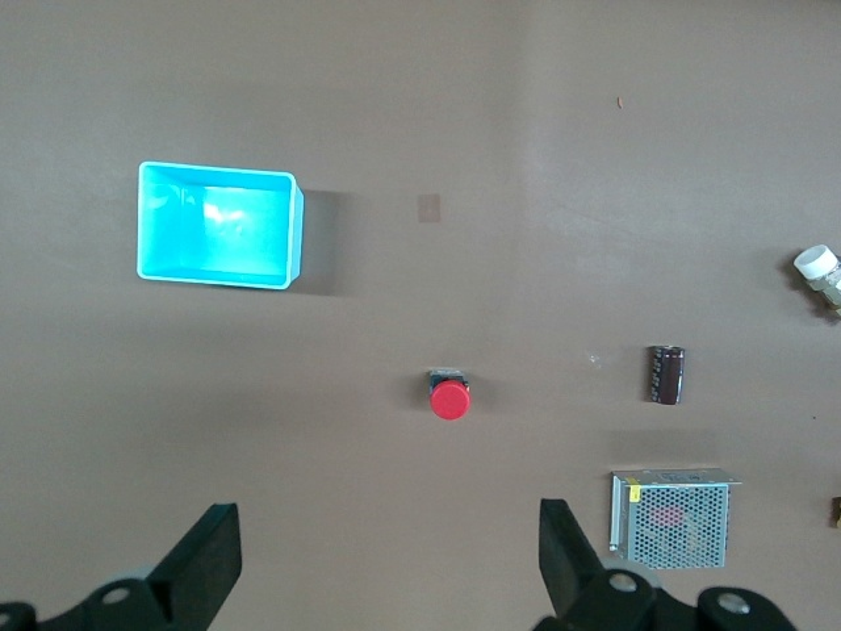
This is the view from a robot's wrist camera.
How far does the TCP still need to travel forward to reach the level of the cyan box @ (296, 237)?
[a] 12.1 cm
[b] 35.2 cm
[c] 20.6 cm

[b] 35.2 cm

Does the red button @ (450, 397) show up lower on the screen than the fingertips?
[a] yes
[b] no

[b] no

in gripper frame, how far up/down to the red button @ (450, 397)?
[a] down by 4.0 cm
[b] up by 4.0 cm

[a] down by 4.0 cm

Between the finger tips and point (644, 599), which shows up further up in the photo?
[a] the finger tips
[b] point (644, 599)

[a] the finger tips

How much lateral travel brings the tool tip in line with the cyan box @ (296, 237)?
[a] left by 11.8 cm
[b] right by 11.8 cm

[a] left by 11.8 cm

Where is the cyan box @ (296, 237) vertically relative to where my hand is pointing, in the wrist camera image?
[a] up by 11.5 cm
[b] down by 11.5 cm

[a] up by 11.5 cm

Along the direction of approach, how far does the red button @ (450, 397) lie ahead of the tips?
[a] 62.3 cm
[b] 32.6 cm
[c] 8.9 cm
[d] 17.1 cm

[b] 32.6 cm

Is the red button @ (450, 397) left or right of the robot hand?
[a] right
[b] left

[a] right

